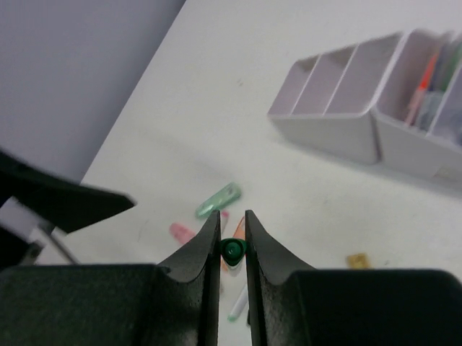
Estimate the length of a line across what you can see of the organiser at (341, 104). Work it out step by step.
Physical size ~ 14.7 cm
Opposite edges: (362, 161), (389, 35)
Size in pixels = sqrt((389 - 362)**2 + (161 - 35)**2) = 129 px
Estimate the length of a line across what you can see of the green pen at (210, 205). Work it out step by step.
Physical size ~ 8.7 cm
Opposite edges: (195, 216), (239, 187)
Size in pixels = sqrt((239 - 195)**2 + (216 - 187)**2) = 53 px
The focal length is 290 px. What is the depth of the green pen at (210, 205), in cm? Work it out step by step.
Depth = focal length * physical size / size in pixels = 290 * 8.7 / 53 = 47.6 cm
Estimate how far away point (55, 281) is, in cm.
3.3
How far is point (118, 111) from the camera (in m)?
0.736
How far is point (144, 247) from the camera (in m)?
0.503
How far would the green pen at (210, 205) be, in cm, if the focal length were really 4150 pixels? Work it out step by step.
Depth = focal length * physical size / size in pixels = 4150 * 8.7 / 53 = 681.2 cm
